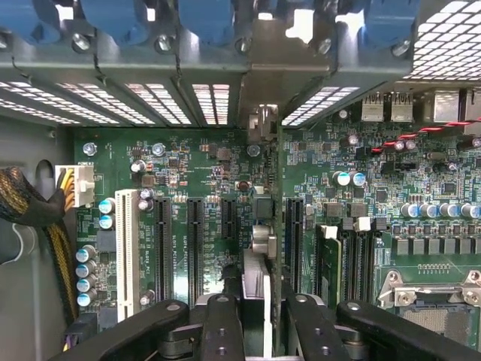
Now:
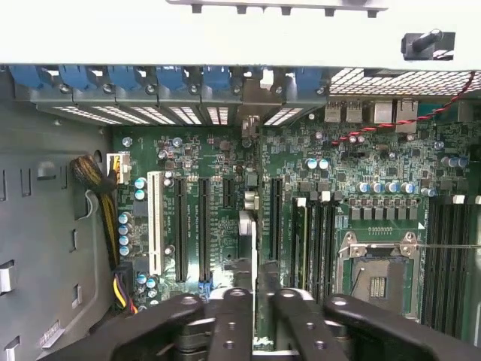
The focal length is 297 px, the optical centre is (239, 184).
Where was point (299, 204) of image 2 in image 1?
[328, 236]
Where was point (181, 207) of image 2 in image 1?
[163, 238]
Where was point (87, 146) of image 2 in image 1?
[27, 154]
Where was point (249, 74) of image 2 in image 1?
[269, 16]
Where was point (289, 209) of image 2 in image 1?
[312, 240]
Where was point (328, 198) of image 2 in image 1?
[367, 227]
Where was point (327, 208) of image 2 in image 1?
[363, 239]
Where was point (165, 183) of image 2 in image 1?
[141, 205]
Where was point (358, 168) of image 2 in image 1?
[404, 185]
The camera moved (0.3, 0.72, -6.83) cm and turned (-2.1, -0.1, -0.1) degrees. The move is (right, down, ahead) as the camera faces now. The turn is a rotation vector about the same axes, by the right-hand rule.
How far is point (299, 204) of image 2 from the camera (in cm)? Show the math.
Same point in image 1: (328, 236)
Lens distortion: small
Corrected for the turn = (328, 236) rotated by (2.1, 0.1, 0.1) degrees = (328, 225)
Parallax in x = 328 - 299 = 29 px
Pixels from centre = 328 - 239 = 89 px
Depth = (focal length × move right - pixels from centre × move ahead) / parallax = (297 × 0.3 - 89 × (-6.83)) / 29 = (89.1 - (-607.87)) / 29 = 696.97 / 29 = 24.0 cm
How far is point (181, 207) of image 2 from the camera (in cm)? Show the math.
Same point in image 1: (163, 238)
Lens distortion: small
Corrected for the turn = (163, 238) rotated by (2.1, 0.1, 0.1) degrees = (164, 227)
Parallax in y = 227 - 207 = 20 px
Pixels from centre = 227 - 184 = 43 px
Depth = (focal length × move down - pixels from centre × move ahead) / parallax = (297 × 0.72 - 43 × (-6.83)) / 20 = (213.84 - (-293.69)) / 20 = 507.53 / 20 = 25.4 cm
